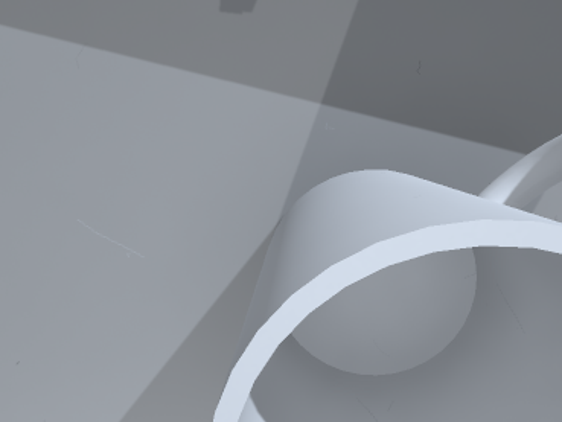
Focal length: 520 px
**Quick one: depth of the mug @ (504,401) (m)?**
0.123 meters.

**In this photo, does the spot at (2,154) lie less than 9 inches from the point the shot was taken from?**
yes

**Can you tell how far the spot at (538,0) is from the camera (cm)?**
I'd say 15.3 centimeters.

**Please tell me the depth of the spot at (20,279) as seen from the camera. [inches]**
Roughly 6.7 inches.

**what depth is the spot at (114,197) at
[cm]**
Estimated at 16.6 centimeters.

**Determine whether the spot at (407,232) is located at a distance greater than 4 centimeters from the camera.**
yes

